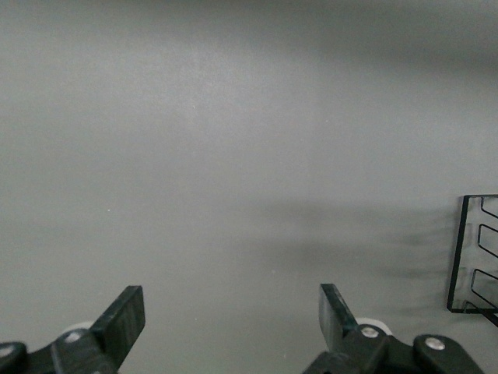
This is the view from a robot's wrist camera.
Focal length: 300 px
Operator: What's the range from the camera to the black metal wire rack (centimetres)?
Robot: 56.5 centimeters
